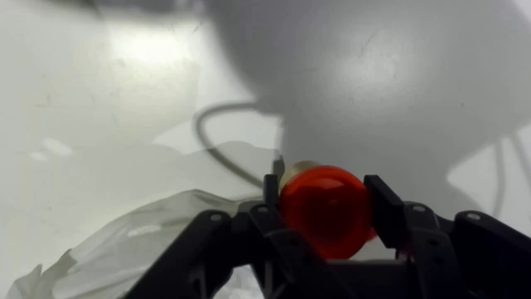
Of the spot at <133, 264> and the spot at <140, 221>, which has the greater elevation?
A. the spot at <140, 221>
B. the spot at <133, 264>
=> B.
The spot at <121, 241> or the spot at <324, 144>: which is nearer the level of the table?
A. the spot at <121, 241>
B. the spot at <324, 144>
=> B.
